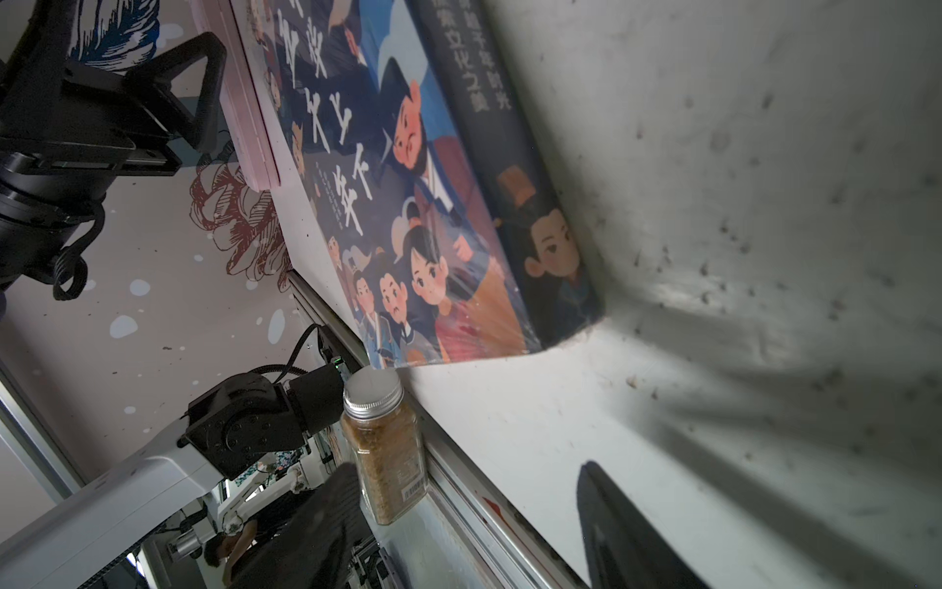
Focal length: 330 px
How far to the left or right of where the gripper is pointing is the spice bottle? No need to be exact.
Left 2in
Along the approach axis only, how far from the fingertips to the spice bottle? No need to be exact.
4in
